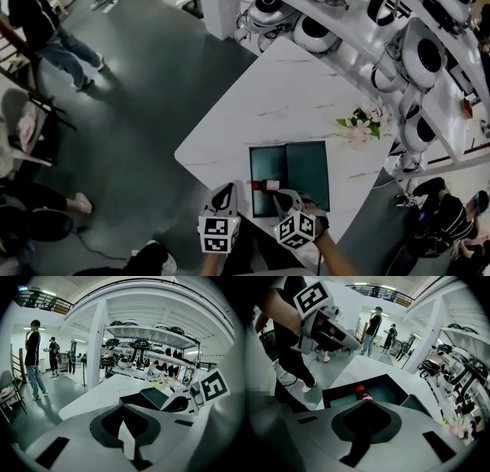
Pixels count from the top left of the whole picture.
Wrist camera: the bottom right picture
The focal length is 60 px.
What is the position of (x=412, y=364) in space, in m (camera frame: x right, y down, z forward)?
(0.908, -0.135, 1.025)

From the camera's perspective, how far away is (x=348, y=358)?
179.5 centimetres

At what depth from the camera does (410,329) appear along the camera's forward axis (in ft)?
10.24

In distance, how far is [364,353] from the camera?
242.2 cm

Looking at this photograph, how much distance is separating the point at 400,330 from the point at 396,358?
215.4cm

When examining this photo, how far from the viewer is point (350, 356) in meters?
1.92

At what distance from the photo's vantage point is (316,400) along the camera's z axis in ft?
2.21

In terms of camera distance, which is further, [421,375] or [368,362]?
[421,375]

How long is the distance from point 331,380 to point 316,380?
12.41 inches

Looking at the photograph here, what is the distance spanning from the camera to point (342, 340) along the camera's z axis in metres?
0.11

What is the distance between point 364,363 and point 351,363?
3.32 inches

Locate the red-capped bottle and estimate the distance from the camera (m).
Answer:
(360,391), 0.168 m

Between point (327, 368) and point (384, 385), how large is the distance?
55.85 inches

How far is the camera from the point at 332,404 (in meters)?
0.15

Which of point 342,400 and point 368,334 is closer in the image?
point 342,400

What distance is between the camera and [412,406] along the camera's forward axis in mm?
139

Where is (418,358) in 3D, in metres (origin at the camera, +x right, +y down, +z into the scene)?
(0.983, -0.248, 0.914)

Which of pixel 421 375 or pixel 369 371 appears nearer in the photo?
pixel 369 371
